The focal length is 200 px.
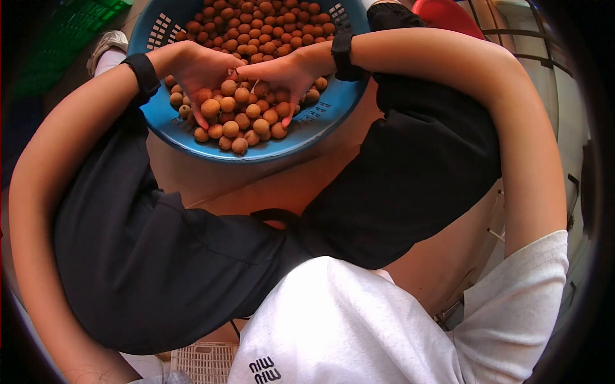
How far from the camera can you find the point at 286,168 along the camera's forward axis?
0.41m

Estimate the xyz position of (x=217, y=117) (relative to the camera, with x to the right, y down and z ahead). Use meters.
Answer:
(-0.108, -0.102, 0.248)

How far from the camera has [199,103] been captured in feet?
0.73

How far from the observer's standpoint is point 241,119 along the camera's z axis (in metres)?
0.25

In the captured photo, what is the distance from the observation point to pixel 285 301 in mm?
167

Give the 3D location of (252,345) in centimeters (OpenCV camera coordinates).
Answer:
(-3.6, 13.4, 12.8)

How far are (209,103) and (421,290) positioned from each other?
1301mm

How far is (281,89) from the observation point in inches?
10.39

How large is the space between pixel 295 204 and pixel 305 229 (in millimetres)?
68

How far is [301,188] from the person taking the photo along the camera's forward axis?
1.375 ft

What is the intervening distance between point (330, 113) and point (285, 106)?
0.222 feet

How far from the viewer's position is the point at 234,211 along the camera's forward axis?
1.379 feet

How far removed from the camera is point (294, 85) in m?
0.25

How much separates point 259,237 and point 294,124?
19.0cm

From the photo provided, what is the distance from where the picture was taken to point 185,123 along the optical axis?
10.39 inches

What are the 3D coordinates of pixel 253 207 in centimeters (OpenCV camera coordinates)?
(-8.9, 3.6, 42.0)
